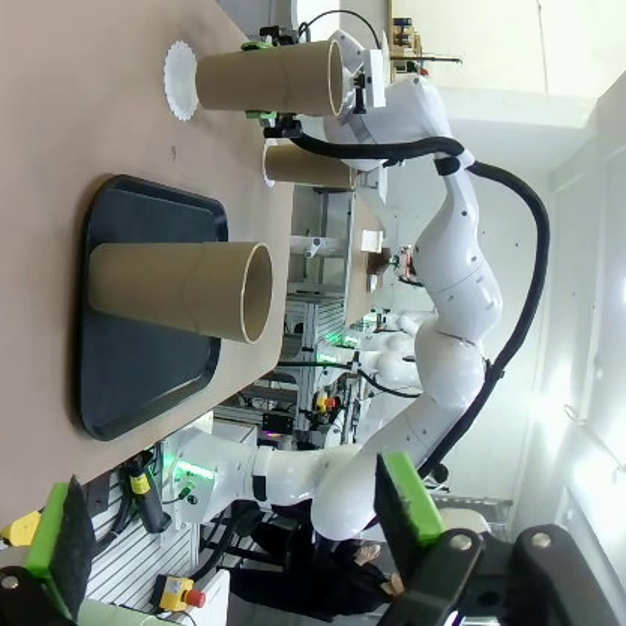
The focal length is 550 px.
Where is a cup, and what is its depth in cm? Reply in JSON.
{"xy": [210, 288], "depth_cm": 42.7}
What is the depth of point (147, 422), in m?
0.594
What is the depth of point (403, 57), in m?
3.655
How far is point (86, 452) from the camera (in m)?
0.511
